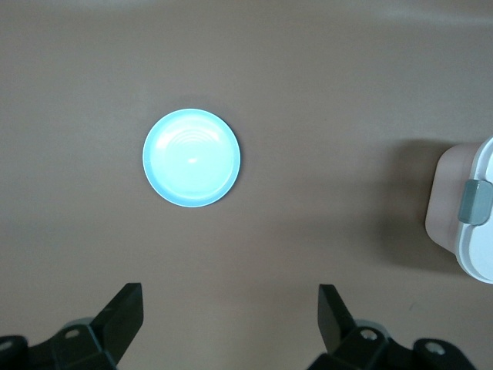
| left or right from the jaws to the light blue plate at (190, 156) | Left. |
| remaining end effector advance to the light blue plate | 418 millimetres. |
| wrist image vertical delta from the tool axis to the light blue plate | Up 88 millimetres. |
